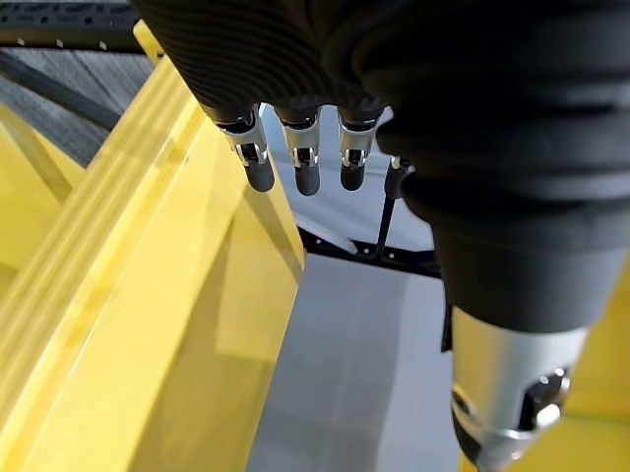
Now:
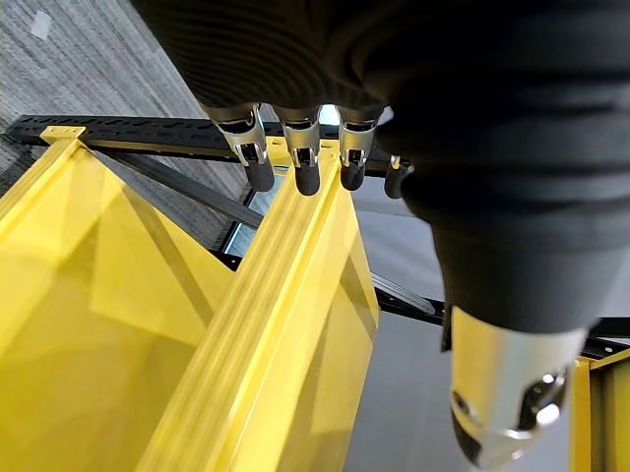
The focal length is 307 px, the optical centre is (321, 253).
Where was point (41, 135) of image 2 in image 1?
out of view
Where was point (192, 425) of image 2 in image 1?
[21, 323]
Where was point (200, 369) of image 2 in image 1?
[37, 263]
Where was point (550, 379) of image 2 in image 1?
on the gripper
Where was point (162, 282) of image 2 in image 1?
[50, 221]
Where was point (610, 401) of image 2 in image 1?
hidden
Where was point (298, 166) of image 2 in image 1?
on the gripper
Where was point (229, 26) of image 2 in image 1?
on the gripper
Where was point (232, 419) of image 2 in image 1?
[75, 314]
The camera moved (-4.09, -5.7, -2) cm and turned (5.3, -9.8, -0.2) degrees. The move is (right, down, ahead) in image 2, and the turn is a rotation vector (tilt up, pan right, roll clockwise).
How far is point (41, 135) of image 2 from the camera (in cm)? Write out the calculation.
Same point in image 1: out of view, so can't triangulate
Depth by eye ≈ 47.7 cm
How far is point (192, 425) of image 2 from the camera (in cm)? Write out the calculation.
Same point in image 1: (21, 323)
Lens distortion: small
With the camera's turn undone = (21, 323) rotated by (-5.3, 9.8, 0.2) degrees = (104, 341)
Shift in x = 104 − 192 = -88 px
Pixels from centre = 104 − 321 = -217 px
Depth = (focal length × move right − pixels from centre × move ahead) ÷ shift = (307 × (-4.09) − (-217) × (-2)) ÷ (-88) = (-1255.63 − 434) ÷ (-88) = -1689.63 ÷ (-88) = 19.2 cm
